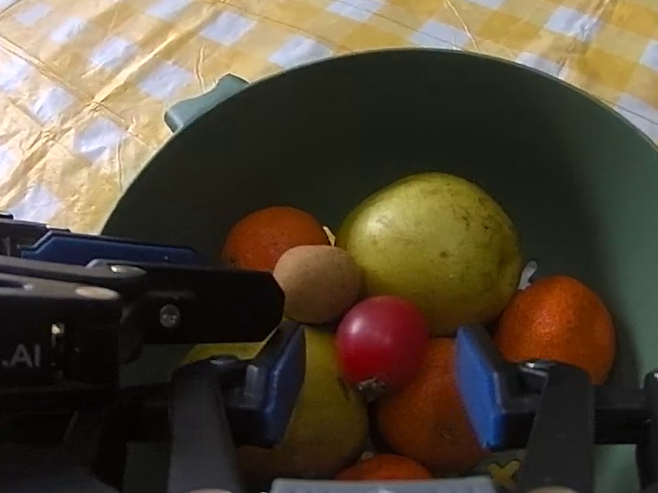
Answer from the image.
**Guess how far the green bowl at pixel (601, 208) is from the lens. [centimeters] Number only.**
20.4

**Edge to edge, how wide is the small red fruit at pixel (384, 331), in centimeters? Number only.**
2.9

